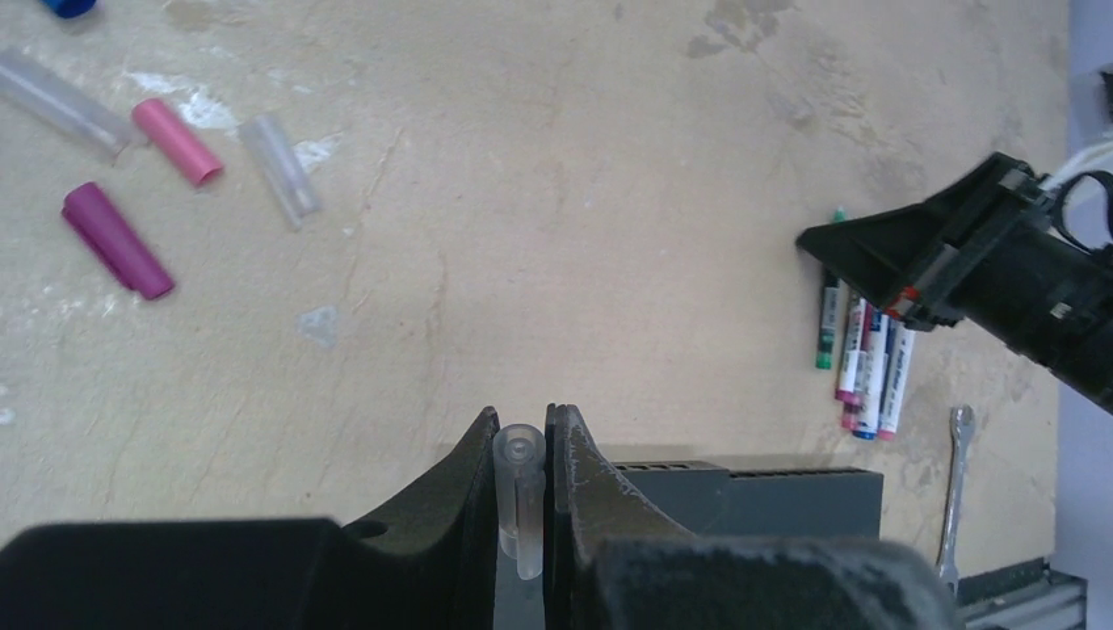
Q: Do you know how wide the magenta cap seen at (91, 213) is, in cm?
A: 1.5
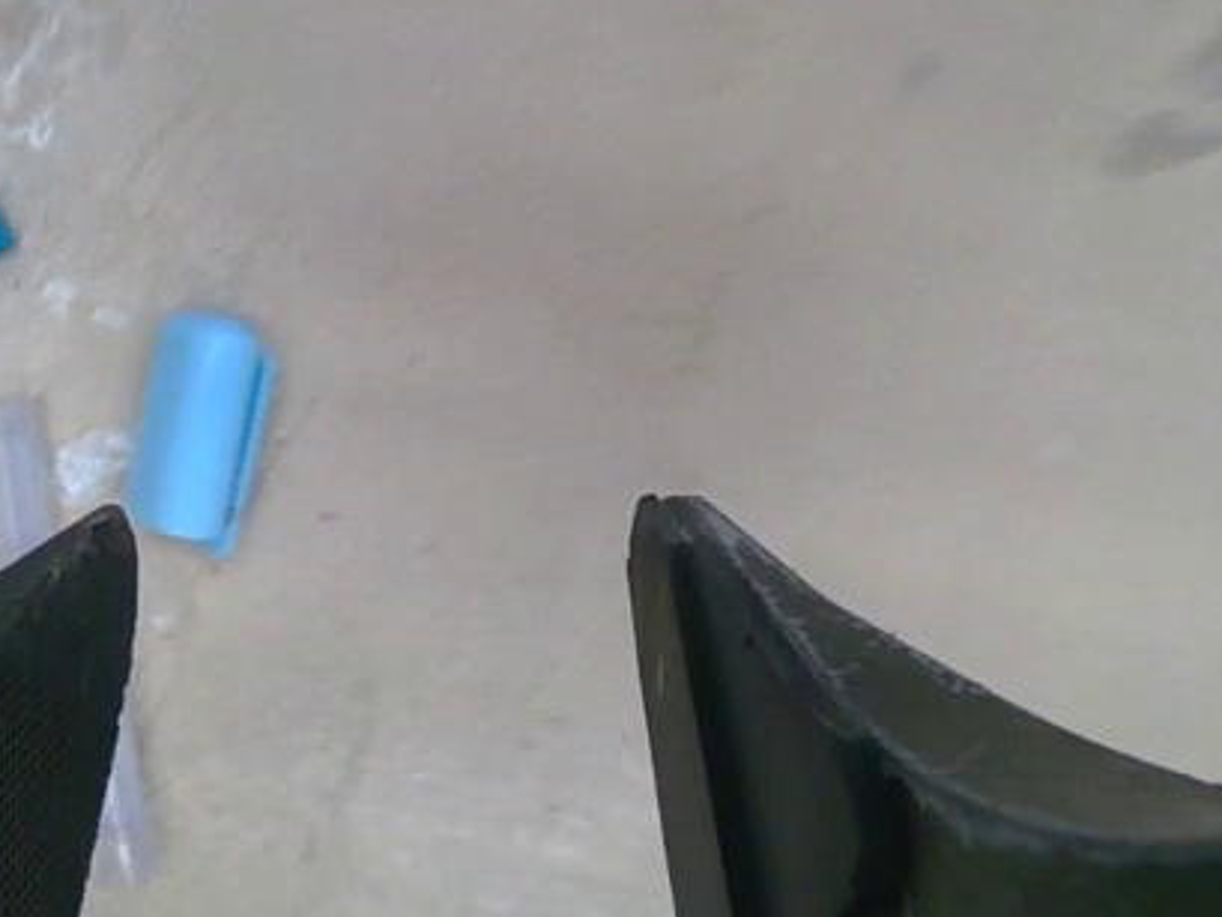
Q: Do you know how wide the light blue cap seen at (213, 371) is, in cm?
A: 2.2
